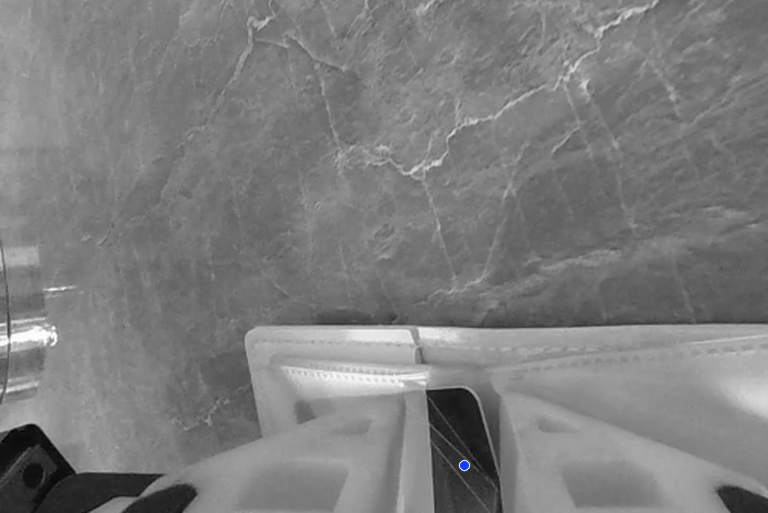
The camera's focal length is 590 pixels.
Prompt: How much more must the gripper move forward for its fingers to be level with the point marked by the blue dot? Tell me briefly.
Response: 0.5 centimeters more.

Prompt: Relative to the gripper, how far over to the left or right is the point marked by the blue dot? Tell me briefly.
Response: 0.2 centimeters right, approximately.

